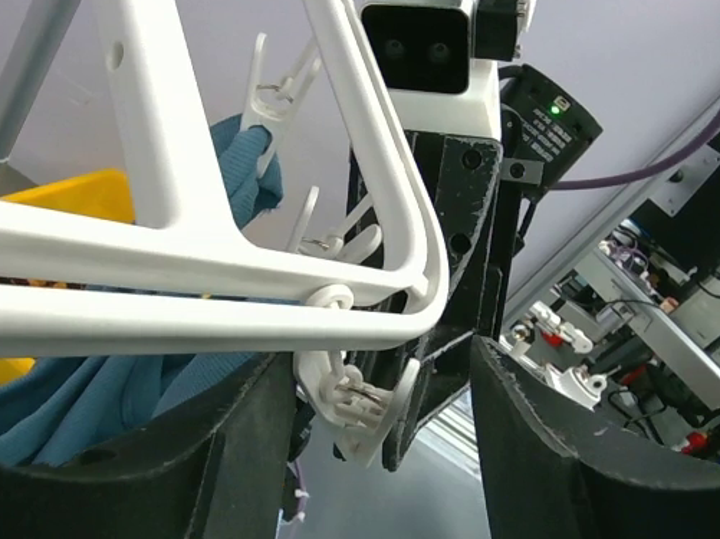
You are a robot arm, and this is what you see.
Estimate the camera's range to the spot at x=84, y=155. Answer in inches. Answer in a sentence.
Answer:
Along the camera's viewing axis, the spot at x=84, y=155 is 32.5 in out.
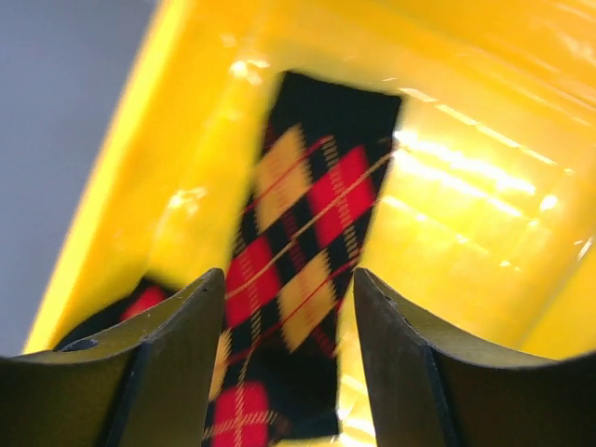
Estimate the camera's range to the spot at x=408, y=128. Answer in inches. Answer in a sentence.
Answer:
Along the camera's viewing axis, the spot at x=408, y=128 is 7.6 in out.
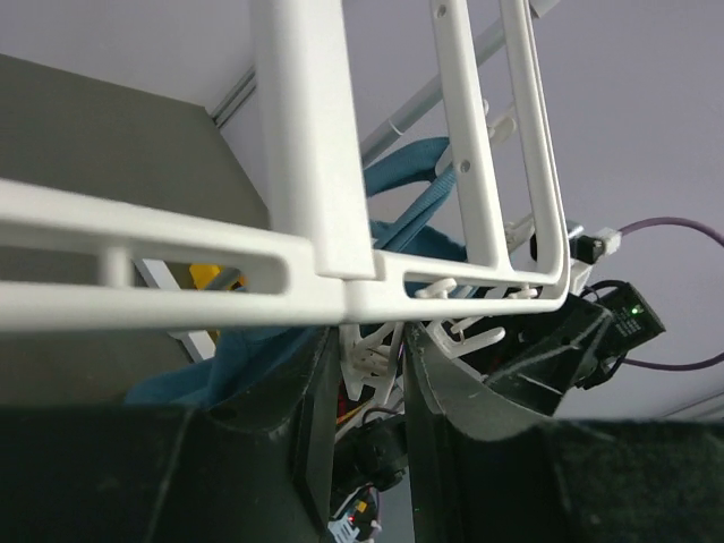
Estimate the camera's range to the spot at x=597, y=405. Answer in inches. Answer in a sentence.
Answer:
Along the camera's viewing axis, the spot at x=597, y=405 is 30.9 in out.
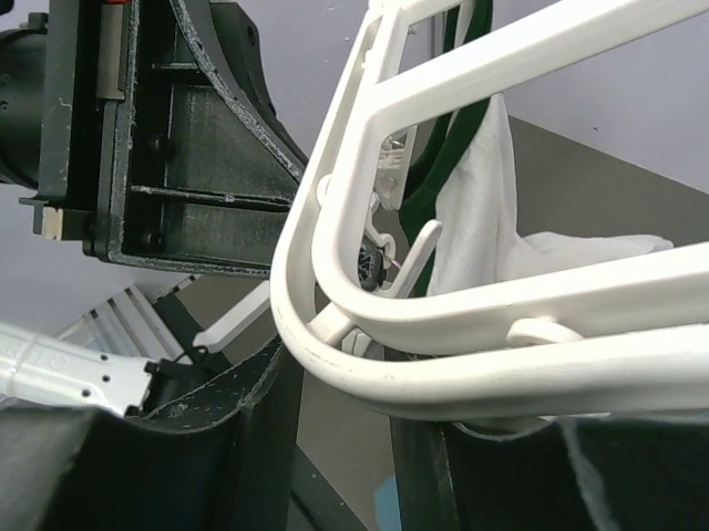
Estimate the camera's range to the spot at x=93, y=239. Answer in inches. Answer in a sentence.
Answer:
Along the camera's viewing axis, the spot at x=93, y=239 is 5.2 in out.
